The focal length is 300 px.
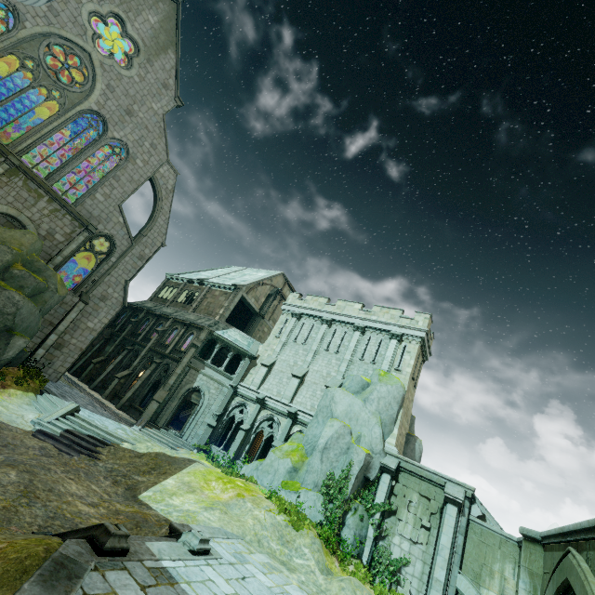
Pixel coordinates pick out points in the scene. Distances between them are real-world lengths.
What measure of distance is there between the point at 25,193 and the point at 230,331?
17750 mm

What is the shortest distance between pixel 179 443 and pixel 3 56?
1105 inches

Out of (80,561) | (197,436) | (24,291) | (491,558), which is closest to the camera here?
(80,561)

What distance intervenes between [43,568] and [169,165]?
2930 cm

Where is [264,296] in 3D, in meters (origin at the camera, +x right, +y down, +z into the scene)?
(-3.80, -0.16, 34.28)

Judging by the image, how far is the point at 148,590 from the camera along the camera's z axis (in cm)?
577

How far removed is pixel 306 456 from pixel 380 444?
4908 mm

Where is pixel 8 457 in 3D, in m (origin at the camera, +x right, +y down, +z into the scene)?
(-10.51, 5.84, 10.84)

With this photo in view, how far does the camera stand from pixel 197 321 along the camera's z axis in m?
28.9

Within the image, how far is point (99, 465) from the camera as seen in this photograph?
44.7 feet

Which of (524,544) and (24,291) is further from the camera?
(24,291)

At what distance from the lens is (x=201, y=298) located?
3225cm

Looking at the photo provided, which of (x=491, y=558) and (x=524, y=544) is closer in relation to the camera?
(x=524, y=544)

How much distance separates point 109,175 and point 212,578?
26.9m

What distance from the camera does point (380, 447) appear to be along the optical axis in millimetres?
18234

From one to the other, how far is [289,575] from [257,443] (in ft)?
62.4

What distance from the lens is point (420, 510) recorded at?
53.3 ft

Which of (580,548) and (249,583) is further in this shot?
(249,583)

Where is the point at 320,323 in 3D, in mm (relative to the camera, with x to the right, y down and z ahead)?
(2111, 2456, 27578)

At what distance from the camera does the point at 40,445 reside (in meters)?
12.9

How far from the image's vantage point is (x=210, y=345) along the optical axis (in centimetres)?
3131

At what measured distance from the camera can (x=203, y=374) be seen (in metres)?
25.9

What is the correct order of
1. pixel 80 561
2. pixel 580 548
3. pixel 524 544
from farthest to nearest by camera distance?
pixel 524 544 → pixel 580 548 → pixel 80 561
